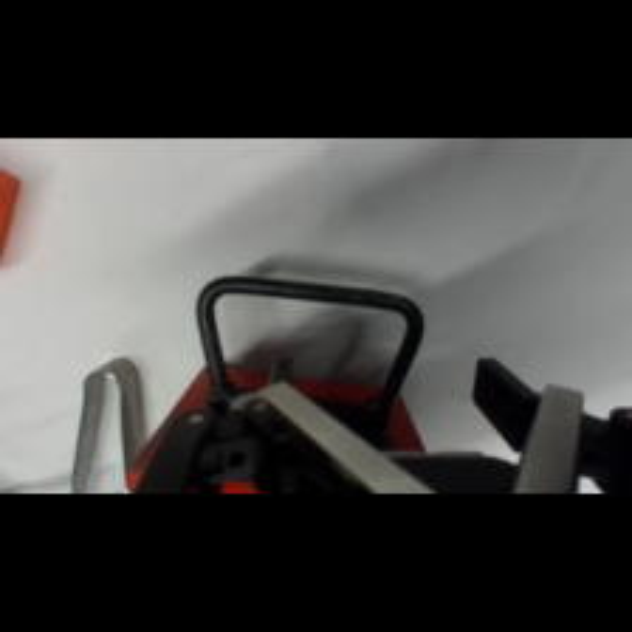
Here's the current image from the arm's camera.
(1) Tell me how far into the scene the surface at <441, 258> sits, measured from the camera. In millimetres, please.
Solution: 184 millimetres
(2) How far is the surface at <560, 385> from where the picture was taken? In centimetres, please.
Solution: 21.0 centimetres
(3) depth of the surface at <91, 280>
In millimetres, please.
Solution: 188 millimetres
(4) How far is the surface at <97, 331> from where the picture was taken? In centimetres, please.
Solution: 19.8 centimetres
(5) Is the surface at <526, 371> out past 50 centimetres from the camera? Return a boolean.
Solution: False
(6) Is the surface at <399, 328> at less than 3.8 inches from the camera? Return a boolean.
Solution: False
